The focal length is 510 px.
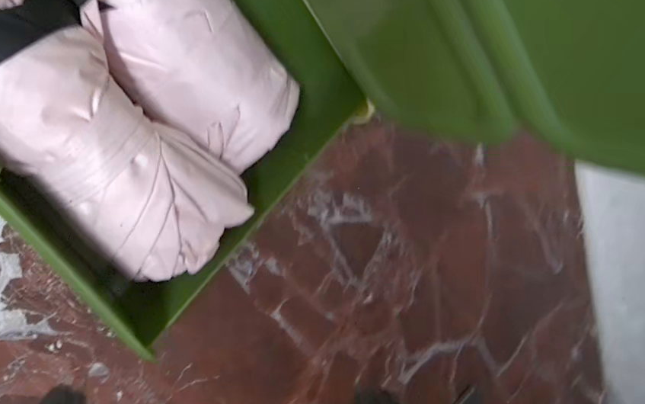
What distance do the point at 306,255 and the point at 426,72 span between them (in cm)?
16.8

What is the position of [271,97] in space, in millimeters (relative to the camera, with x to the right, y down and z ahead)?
(-25, -45, 234)

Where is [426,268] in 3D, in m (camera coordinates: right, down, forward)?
(0.070, 0.042, 0.408)

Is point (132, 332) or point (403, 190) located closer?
point (132, 332)

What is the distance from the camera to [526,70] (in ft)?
0.525

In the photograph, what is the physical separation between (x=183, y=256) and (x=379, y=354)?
21.4cm

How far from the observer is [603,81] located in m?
0.146

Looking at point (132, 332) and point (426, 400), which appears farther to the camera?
point (426, 400)

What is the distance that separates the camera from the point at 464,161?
16.25 inches

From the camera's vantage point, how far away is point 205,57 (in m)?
0.213

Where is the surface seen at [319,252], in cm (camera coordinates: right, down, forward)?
(-0.5, 2.9, 34.4)

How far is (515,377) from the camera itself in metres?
0.497

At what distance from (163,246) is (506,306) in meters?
0.343

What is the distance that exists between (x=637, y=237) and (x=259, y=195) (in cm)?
41.9

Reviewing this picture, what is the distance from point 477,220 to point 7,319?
1.097ft

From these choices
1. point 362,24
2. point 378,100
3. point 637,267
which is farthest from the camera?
point 637,267

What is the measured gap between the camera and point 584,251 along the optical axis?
1.742 ft

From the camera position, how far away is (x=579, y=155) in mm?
173

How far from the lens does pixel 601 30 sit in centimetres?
13.4

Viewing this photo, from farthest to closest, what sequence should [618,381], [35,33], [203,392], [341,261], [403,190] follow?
[618,381] → [403,190] → [341,261] → [203,392] → [35,33]

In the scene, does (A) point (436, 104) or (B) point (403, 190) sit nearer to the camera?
(A) point (436, 104)

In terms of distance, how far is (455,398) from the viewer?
455 millimetres

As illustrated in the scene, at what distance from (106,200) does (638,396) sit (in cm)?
60.1
